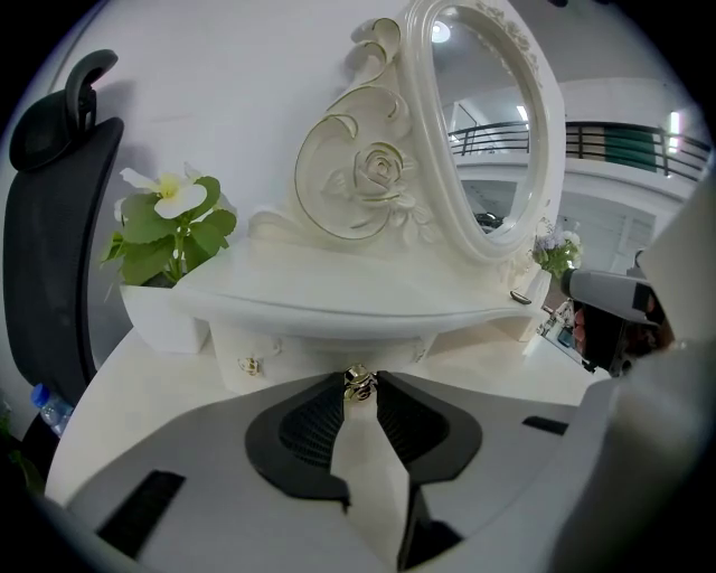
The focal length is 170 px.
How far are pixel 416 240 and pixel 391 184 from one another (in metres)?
0.091

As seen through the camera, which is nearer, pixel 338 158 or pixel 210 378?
pixel 210 378

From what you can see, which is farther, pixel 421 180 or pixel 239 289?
pixel 421 180

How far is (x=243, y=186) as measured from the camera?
13.5 cm

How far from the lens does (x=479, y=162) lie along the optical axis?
8.009 feet

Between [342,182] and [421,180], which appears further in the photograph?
[421,180]

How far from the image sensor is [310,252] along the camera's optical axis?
168 millimetres

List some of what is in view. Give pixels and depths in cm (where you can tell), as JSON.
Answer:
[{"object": "small gold drawer knob", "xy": [359, 385], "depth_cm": 10.0}, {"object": "oval mirror", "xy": [492, 122]}]

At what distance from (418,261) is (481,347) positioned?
8.08 inches

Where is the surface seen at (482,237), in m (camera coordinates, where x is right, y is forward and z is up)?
(0.221, 0.254, 0.086)

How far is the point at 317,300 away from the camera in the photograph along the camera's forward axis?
0.243 ft

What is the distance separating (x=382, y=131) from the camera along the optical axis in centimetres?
14.7

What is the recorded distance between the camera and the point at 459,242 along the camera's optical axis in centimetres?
24.7

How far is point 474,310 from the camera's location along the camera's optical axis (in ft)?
0.405

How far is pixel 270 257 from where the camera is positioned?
127mm

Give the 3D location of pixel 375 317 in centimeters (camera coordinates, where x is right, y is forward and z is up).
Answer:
(0.8, 7.7, -1.4)

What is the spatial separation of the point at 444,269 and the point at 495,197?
4052mm

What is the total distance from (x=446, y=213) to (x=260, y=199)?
0.233m
